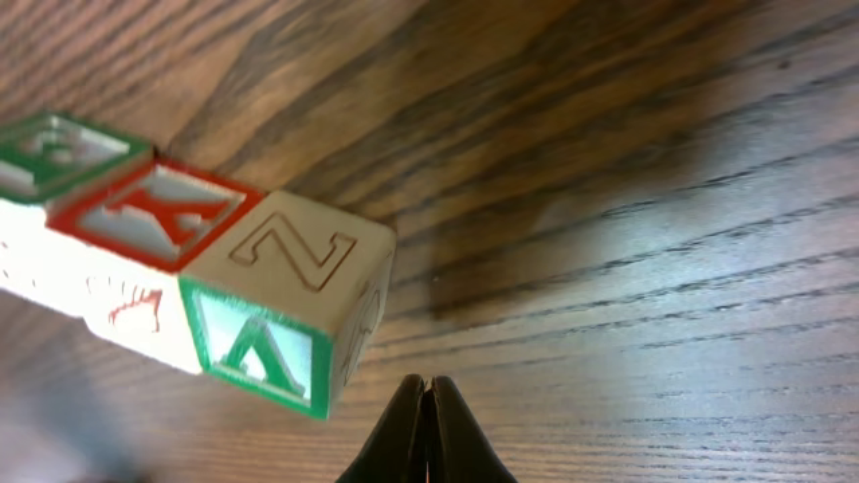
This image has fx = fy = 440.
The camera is 71 millimeters above the work surface.
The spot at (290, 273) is 20 millimeters above the work surface.
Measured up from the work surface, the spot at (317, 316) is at 27 millimeters.
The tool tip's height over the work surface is 18 millimeters.
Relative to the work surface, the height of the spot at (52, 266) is 30 millimeters.
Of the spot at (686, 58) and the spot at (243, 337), the spot at (243, 337) is higher.
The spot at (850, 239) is 0 millimeters above the work surface.
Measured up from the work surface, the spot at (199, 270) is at 26 millimeters.
